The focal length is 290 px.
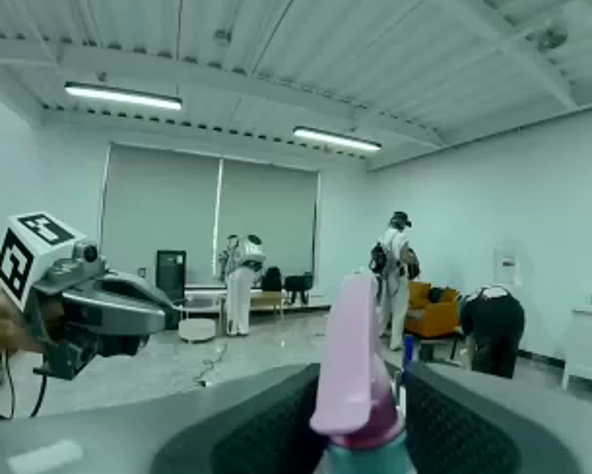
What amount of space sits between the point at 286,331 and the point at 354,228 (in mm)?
2480

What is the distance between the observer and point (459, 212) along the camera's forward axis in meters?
3.82

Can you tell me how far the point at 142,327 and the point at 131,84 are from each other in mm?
3999

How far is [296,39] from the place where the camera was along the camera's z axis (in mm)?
2295

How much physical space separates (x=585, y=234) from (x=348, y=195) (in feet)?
13.71

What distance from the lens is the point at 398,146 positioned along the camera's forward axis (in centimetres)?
486.9

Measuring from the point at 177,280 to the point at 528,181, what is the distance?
4946 millimetres

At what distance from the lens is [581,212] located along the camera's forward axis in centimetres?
222.8

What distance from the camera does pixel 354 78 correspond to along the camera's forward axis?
2825 millimetres

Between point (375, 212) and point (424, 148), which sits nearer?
point (424, 148)

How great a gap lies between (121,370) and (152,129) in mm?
3600

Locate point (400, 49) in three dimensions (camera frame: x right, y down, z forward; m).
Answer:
(0.869, -1.684, 2.203)

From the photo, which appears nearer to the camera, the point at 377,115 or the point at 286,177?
the point at 377,115

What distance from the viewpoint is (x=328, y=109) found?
3.30 meters

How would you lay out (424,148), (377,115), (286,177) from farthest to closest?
1. (286,177)
2. (424,148)
3. (377,115)

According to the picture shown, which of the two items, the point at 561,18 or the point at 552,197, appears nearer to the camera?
the point at 561,18

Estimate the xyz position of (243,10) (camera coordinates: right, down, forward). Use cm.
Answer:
(-49.1, -173.8, 197.4)

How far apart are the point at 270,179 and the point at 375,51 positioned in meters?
3.39

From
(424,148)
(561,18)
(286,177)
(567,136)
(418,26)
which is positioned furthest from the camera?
(286,177)

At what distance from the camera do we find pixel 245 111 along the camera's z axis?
159.33 inches

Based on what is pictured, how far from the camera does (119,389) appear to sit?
241.8cm

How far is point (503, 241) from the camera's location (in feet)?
10.29

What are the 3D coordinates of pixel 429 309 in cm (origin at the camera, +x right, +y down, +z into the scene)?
(173.8, 100.0, 357.0)
